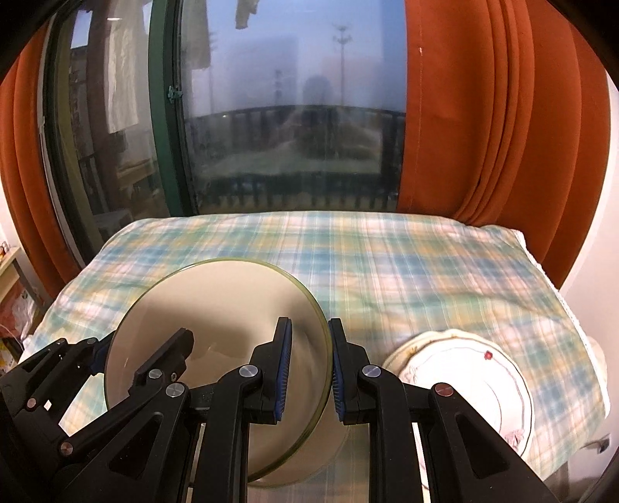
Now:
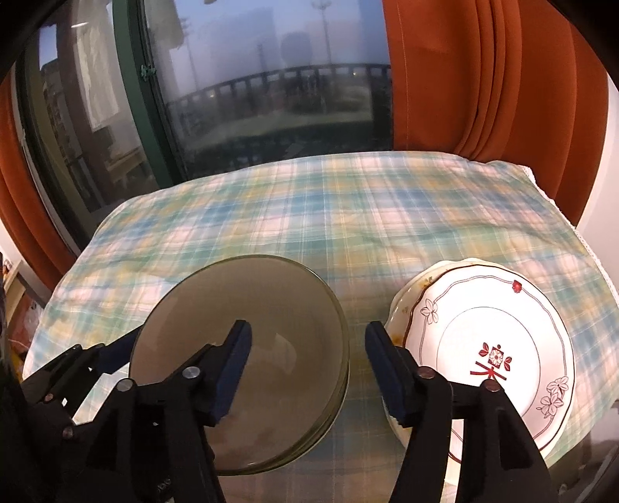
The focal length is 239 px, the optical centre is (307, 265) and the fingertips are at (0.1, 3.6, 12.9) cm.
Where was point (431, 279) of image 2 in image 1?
[416, 348]
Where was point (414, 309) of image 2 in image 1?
[400, 373]
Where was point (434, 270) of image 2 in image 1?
[420, 340]
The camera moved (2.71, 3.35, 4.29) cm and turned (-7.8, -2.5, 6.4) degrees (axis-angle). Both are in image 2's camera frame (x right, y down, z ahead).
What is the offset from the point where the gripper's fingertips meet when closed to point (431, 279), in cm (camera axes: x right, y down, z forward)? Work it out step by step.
In image 1: (416, 348)
Lens distortion: too large to triangulate
Depth by eye ≈ 19.2 cm
Right of the camera ≈ 11.0 cm
Down from the camera ≈ 1.2 cm
Offset = (right, down, depth) - fingertips = (11.0, 1.2, 19.2) - (0.1, 3.6, 12.9) = (10.9, -2.4, 6.3) cm
Would closing now pinch that exact spot? no
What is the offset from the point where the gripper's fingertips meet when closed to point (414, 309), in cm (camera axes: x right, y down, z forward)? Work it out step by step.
In image 1: (400, 373)
Lens distortion: too large to triangulate
Depth by eye ≈ 16.4 cm
Right of the camera ≈ 8.0 cm
Down from the camera ≈ 3.3 cm
Offset = (right, down, depth) - fingertips = (8.0, 3.3, 16.4) - (0.1, 3.6, 12.9) = (7.9, -0.3, 3.5) cm
Would closing now pinch that exact spot? no
